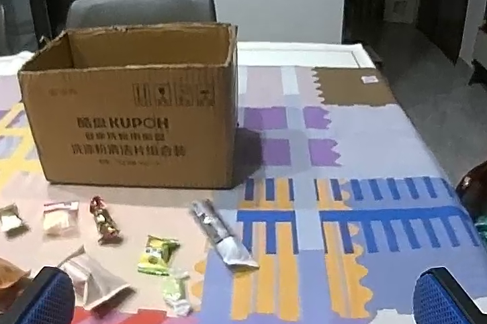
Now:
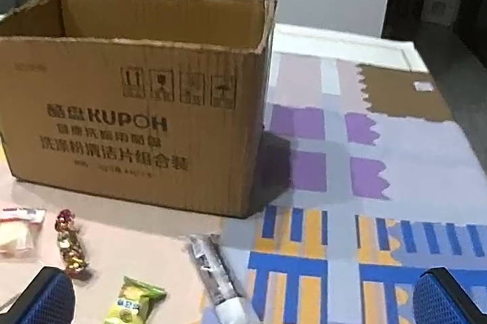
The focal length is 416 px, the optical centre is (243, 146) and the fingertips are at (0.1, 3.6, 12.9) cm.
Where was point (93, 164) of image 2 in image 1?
[114, 160]
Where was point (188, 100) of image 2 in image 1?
[181, 104]
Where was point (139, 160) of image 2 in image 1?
[149, 153]
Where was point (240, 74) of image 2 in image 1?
[216, 81]
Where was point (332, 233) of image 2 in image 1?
[297, 192]
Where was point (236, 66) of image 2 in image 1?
[212, 75]
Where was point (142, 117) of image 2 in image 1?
[149, 120]
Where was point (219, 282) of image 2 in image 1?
[216, 229]
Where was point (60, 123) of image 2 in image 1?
[87, 132]
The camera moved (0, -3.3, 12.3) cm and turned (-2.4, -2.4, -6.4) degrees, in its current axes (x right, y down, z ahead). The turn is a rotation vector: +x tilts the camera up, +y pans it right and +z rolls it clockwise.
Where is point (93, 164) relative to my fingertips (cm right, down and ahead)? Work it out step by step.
Same point in image 1: (114, 160)
Lens distortion: small
Without the rotation = (114, 160) rotated by (2.4, 2.4, 6.4) degrees = (133, 129)
Disparity in x = 133 - 93 = 40 px
Pixels from centre = 133 - 243 = -110 px
Depth = (focal length * move right - pixels from centre * move ahead) / disparity = (416 * 0 - (-110) * 12.3) / 40 = (0 - (-1353)) / 40 = 1353 / 40 = 33.8 cm
Right of the camera ~ -12.8 cm
Down from the camera ~ 1.5 cm
From the fingertips = (right, down, depth) - fingertips = (-12.8, 1.5, 33.8) - (0.1, 3.6, 12.9) = (-12.9, -2.1, 20.9) cm
Between the fingers? no
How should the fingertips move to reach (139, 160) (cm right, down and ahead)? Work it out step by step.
Same point in image 1: (149, 153)
Lens distortion: small
Without the rotation = (149, 153) rotated by (2.4, 2.4, 6.4) degrees = (168, 126)
Disparity in y = 126 - 160 = -34 px
Pixels from centre = 126 - 146 = -20 px
Depth = (focal length * move down - pixels from centre * move ahead) / disparity = (416 * (-3.3) - (-20) * 12.3) / (-34) = (-1372.8 - (-246)) / (-34) = -1126.8 / (-34) = 33.1 cm
Right of the camera ~ -8.6 cm
Down from the camera ~ 1.1 cm
From the fingertips = (right, down, depth) - fingertips = (-8.6, 1.1, 33.1) - (0.1, 3.6, 12.9) = (-8.7, -2.5, 20.2) cm
Between the fingers? no
